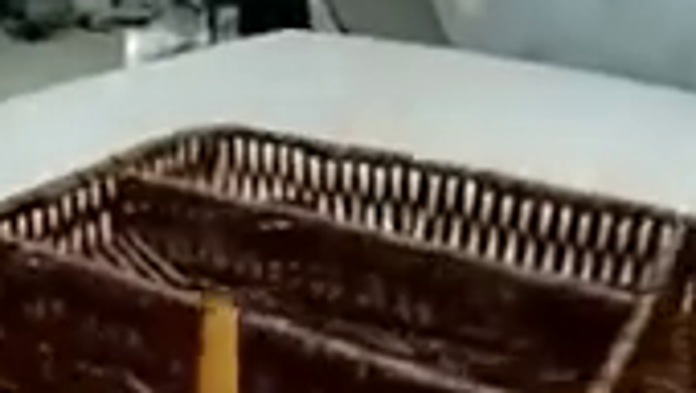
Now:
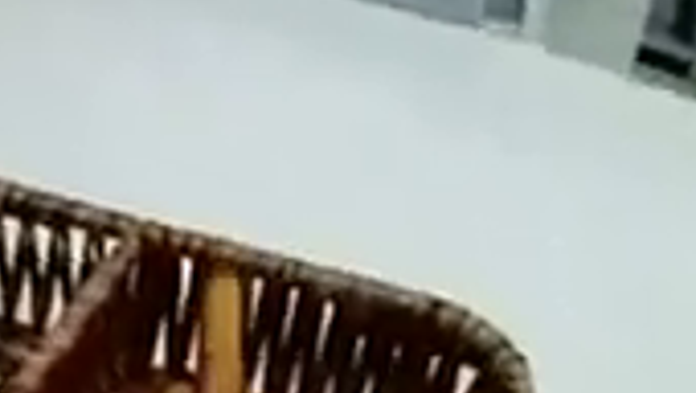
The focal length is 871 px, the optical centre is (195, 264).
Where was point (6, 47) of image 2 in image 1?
[502, 140]
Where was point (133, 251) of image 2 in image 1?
[682, 230]
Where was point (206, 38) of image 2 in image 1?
[640, 134]
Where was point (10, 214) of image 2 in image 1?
[607, 214]
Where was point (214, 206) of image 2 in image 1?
hidden
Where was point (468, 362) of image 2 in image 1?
out of view
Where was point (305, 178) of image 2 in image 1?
out of view
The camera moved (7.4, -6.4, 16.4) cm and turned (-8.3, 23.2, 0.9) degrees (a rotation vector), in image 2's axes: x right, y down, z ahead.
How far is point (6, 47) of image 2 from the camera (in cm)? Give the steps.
Same point in image 1: (502, 140)
Lens distortion: too large to triangulate
Estimated depth ≈ 46.8 cm
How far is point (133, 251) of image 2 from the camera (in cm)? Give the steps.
Same point in image 1: (682, 230)
Lens distortion: too large to triangulate
Estimated depth ≈ 20.4 cm
